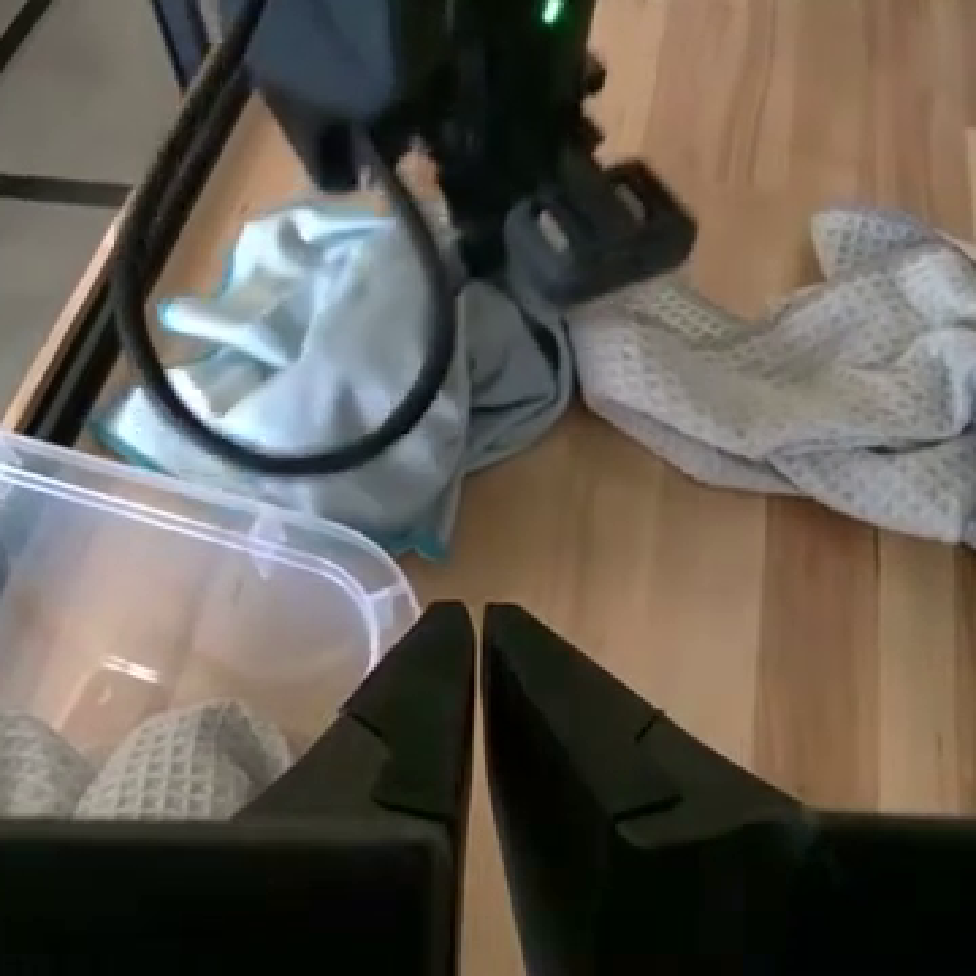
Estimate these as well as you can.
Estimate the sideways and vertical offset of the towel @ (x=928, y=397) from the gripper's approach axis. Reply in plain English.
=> Go 19.0 centimetres right and 2.3 centimetres down.
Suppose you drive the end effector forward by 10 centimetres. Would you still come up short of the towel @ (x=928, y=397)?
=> Yes.
